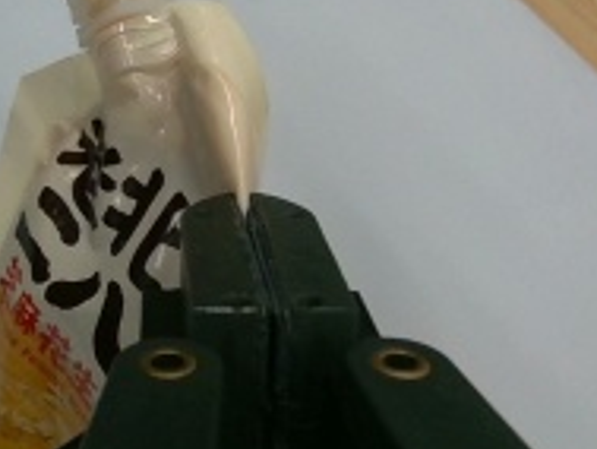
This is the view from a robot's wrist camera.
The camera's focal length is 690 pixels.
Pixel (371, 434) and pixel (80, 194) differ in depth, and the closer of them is pixel (371, 434).
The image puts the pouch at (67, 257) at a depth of 5 in.
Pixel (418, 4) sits 14 in from the camera.
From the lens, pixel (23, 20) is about 11 in away.
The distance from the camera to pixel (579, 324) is 11 in.
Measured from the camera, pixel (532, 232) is 12 in away.
